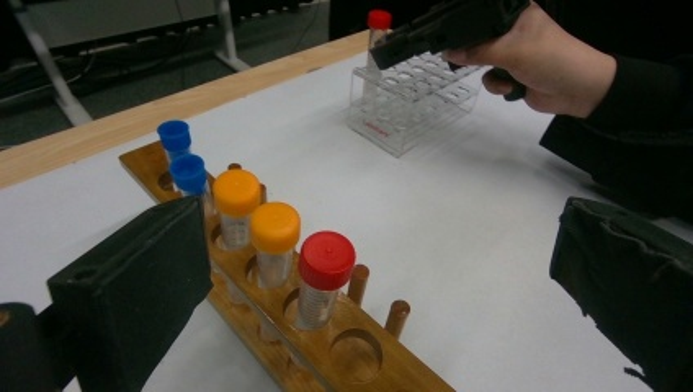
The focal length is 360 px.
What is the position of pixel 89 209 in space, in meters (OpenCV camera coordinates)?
(-0.223, 0.011, 0.305)

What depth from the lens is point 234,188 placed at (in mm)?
159

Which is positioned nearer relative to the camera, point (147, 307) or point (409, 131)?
point (147, 307)

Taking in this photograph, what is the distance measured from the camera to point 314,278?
0.420 ft

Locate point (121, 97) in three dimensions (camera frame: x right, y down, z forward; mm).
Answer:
(-990, -438, 1551)

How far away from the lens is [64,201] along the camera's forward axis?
1.014 ft

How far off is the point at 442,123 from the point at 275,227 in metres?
0.351

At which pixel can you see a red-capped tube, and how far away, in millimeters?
(326, 260), 129 millimeters

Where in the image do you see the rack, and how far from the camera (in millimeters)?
[360, 360], 154 millimeters

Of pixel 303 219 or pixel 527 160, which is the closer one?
pixel 303 219

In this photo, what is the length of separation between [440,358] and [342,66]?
17.32 inches

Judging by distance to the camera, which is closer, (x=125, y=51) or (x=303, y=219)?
(x=303, y=219)

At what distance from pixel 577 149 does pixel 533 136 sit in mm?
88

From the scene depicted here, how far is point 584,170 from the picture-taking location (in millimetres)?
363

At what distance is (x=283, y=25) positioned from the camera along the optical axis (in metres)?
2.289

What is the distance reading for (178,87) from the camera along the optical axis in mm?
1638

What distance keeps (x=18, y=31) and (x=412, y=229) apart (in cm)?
213.1

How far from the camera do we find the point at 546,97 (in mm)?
311

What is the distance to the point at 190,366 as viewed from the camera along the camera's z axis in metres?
0.223
